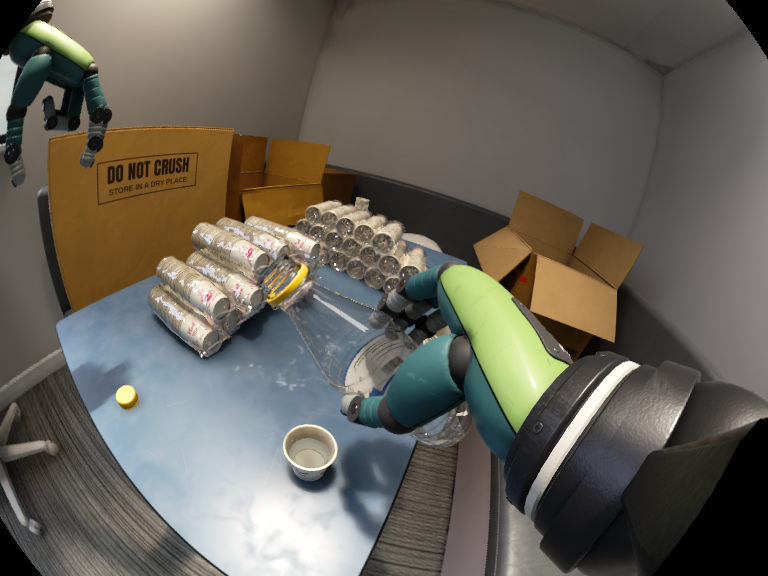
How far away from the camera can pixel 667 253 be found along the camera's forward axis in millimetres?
908

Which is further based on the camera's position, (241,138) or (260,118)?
(260,118)

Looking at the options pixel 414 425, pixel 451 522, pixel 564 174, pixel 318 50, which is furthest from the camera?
pixel 318 50

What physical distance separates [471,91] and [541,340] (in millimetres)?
2000

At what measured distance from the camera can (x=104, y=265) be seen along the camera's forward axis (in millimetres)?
389

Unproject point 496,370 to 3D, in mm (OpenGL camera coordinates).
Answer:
(35, -26, -76)

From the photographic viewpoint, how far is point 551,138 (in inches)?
53.86

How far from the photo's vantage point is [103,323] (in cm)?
27.8

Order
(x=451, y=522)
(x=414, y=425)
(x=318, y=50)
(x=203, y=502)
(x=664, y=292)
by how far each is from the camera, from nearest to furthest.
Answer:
1. (x=414, y=425)
2. (x=203, y=502)
3. (x=451, y=522)
4. (x=664, y=292)
5. (x=318, y=50)

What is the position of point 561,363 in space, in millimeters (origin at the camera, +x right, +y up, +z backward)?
(59, -25, -74)

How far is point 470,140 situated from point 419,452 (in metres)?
1.862

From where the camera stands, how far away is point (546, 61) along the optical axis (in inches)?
44.99

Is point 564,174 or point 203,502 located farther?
point 564,174

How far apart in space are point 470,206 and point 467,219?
0.294 feet

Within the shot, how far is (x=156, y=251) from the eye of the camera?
1.760ft

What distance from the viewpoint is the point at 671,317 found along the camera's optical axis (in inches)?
31.11

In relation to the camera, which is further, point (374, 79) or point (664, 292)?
point (374, 79)

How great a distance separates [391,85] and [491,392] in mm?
2152

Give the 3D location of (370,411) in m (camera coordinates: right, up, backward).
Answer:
(-0.007, -0.064, -0.129)

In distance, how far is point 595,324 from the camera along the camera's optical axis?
727 millimetres

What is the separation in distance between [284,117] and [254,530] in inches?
90.65

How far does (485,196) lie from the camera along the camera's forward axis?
66.48 inches

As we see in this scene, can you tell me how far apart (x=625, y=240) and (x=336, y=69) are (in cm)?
227.0
